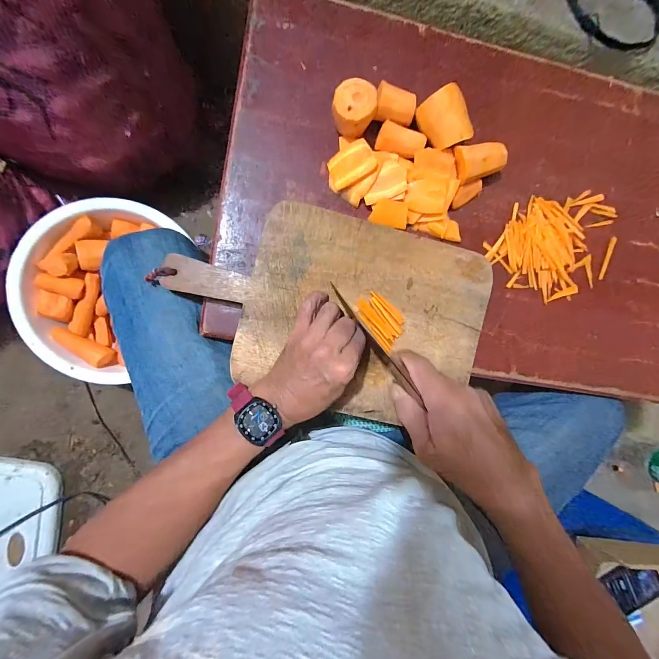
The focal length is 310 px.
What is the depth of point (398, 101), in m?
0.377
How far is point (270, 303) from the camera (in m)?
0.371
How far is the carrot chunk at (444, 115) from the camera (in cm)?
38.7
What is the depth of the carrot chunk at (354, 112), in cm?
37.5
